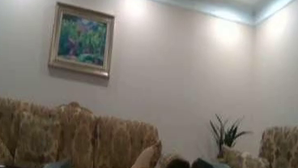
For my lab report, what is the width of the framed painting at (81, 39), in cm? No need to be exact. Maybe 77 centimetres.
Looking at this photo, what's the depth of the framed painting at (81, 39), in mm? The framed painting at (81, 39) sits about 3365 millimetres away.
